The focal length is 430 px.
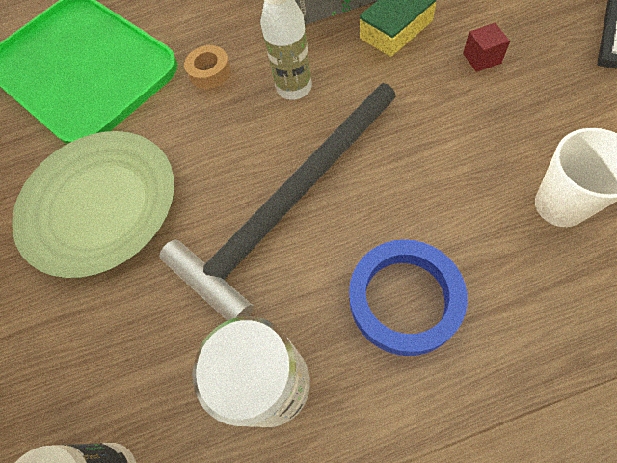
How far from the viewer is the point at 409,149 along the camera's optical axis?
489mm

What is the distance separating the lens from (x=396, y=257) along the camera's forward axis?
417 millimetres

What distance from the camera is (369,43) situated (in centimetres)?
56.1

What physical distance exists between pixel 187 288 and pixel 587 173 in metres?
0.418

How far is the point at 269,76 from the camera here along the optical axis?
1.833 ft

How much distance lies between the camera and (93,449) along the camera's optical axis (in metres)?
0.339

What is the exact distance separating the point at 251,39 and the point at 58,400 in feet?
1.612

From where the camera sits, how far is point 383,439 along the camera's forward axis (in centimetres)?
36.9

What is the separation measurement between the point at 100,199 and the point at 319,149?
0.261 metres

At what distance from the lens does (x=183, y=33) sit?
61.0cm

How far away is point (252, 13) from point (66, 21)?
0.933ft

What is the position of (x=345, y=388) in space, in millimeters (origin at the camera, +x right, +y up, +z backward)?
(34, -142, -389)

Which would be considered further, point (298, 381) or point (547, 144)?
point (547, 144)

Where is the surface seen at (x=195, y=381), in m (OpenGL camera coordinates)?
(-0.079, -0.105, -0.299)

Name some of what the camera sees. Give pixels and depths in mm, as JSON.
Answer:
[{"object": "plate", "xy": [93, 204], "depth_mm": 497}, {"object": "can", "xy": [250, 374], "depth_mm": 296}, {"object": "cup", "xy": [584, 168], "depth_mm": 420}]

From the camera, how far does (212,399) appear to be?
0.291 meters

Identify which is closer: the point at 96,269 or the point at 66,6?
the point at 96,269
